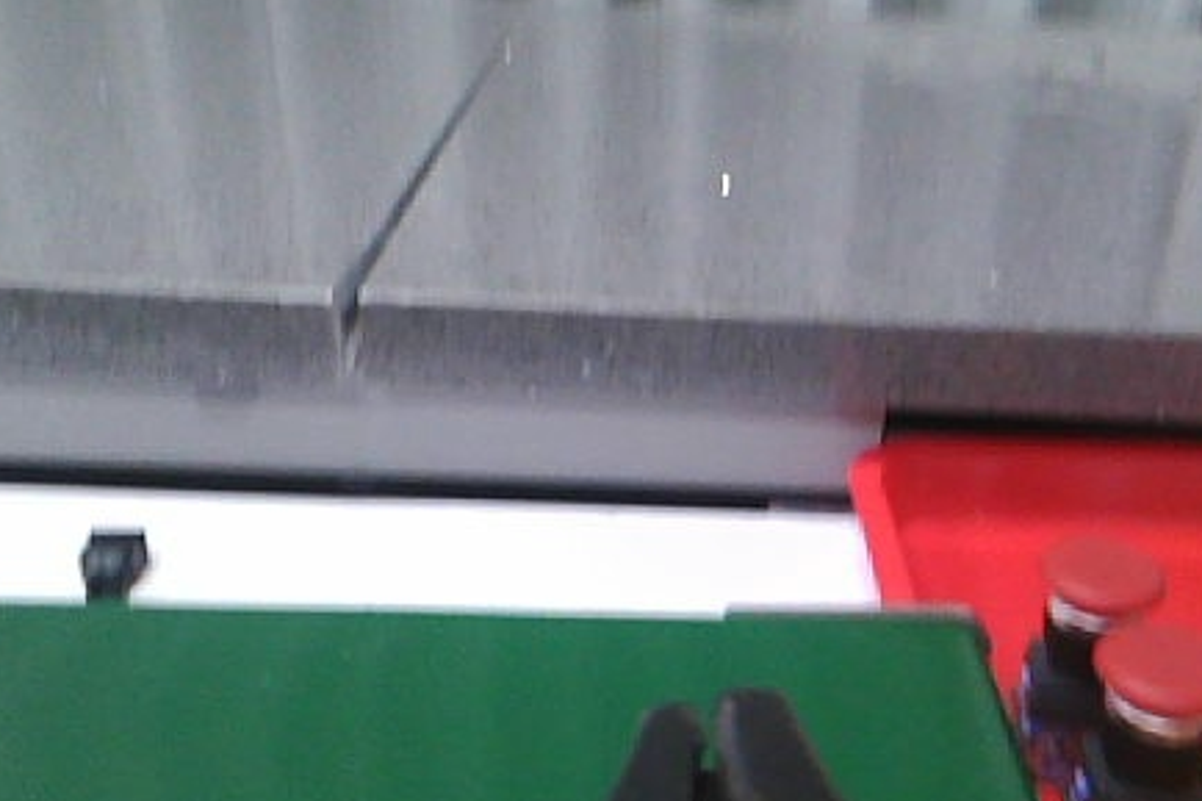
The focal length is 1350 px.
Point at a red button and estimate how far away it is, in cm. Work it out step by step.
Position in the image: (1106, 577)
Opposite edges: (1046, 558), (1159, 596)
Apparent size = √((1159 − 1046)² + (596 − 558)²) = 119 px
Real size ≈ 3.4 cm
Distance = focal length × real size ÷ apparent size = 1350 × 3.4 ÷ 119 = 38.6 cm
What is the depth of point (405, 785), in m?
0.32
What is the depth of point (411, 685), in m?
0.36
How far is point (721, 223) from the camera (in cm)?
60.9
